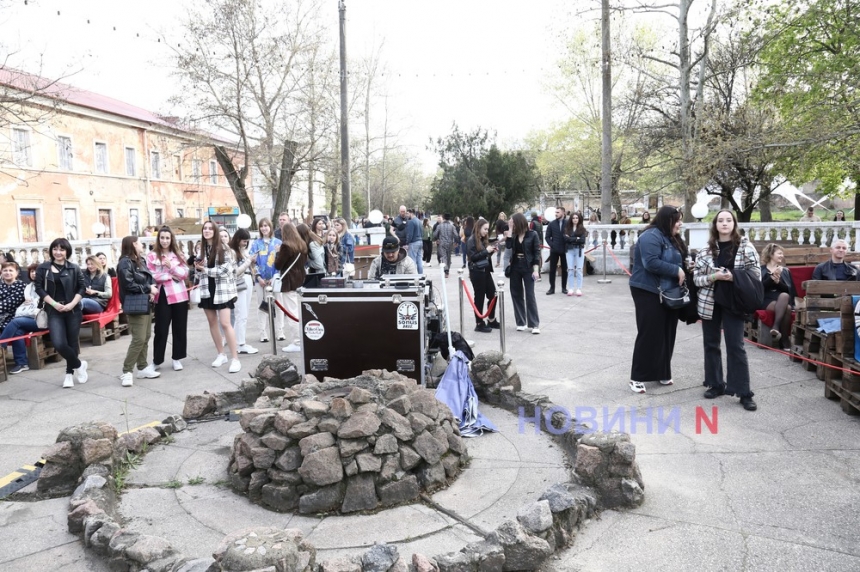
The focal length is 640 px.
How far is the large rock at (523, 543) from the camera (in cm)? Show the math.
Endpoints: (501, 524), (535, 570)
Real span: about 29.7 cm
Apparent span = sqrt((535 - 501)^2 + (570 - 524)^2) = 57 px
Depth = focal length * real span / apparent span = 640 * 29.7 / 57 = 333.5 cm
